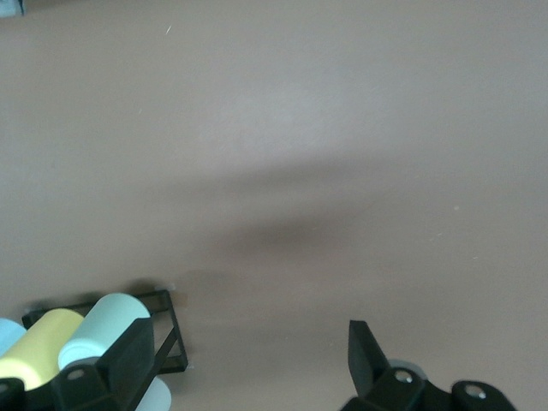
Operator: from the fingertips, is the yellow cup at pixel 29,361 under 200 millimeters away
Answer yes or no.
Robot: No.
